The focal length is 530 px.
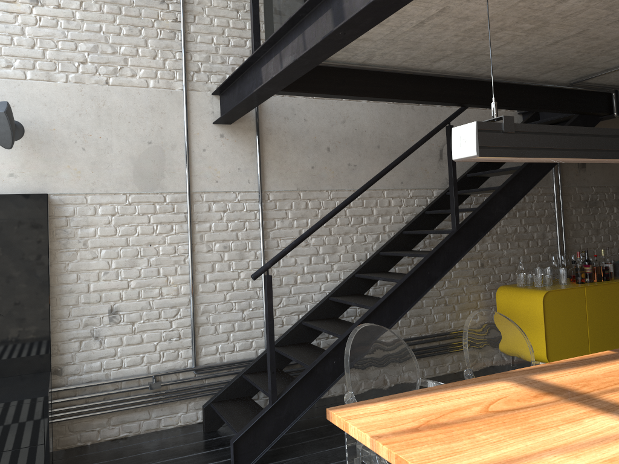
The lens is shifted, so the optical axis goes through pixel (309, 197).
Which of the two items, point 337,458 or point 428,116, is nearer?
point 337,458

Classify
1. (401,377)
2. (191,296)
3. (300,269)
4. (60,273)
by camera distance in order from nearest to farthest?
(401,377) < (60,273) < (191,296) < (300,269)

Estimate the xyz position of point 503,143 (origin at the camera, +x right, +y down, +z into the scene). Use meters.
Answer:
(0.65, -0.18, 1.80)

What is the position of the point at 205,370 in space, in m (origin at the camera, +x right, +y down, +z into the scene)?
(-0.78, 1.30, 4.00)

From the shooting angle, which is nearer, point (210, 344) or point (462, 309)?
point (210, 344)

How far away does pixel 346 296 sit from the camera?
4242 mm

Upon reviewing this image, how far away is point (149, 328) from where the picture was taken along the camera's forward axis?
3875mm

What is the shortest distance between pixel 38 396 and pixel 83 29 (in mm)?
2470

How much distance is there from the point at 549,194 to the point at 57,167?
15.4 ft

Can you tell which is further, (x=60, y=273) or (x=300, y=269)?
(x=300, y=269)

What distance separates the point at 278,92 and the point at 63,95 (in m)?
1.60

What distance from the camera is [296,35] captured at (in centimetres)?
282

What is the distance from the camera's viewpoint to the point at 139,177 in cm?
392

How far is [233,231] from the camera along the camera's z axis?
4.20 m

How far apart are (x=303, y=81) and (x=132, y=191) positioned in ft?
4.97

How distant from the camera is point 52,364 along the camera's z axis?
11.8 feet

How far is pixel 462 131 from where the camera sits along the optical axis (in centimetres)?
181

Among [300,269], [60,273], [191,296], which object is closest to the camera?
[60,273]

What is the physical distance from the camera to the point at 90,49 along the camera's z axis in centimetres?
384

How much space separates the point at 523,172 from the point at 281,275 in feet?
6.92

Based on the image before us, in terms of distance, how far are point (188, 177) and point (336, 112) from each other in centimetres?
142

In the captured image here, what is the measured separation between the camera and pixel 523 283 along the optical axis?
4.97 metres

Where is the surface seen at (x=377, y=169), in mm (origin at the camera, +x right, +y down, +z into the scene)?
(607, -248, 4775)
